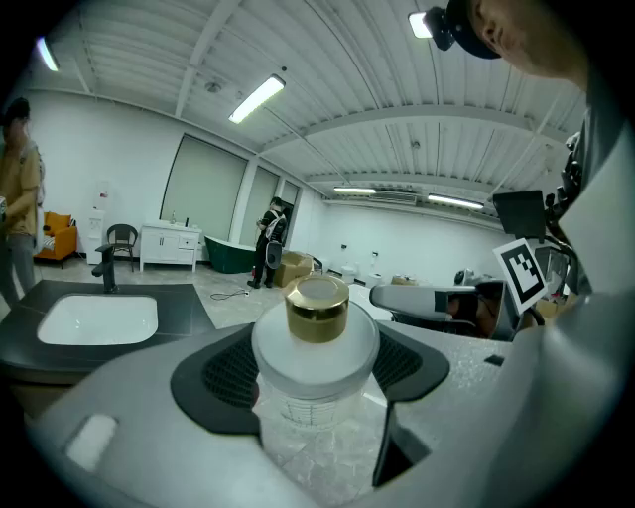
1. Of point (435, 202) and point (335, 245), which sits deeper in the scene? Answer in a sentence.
Of point (435, 202) and point (335, 245), the camera is farther from point (335, 245).
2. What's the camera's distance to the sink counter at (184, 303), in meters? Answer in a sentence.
The sink counter at (184, 303) lies at roughly 0.48 meters from the camera.
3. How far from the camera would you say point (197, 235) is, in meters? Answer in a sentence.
Looking through the camera, point (197, 235) is about 2.29 meters away.
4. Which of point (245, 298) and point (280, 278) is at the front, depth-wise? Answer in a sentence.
Of point (280, 278) and point (245, 298), the one nearer the lens is point (245, 298).
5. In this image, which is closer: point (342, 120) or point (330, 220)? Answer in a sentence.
Measured from the camera, the closer of point (342, 120) and point (330, 220) is point (342, 120).
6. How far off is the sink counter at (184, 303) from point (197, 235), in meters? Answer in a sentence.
The distance of point (197, 235) from the sink counter at (184, 303) is about 2.45 meters.
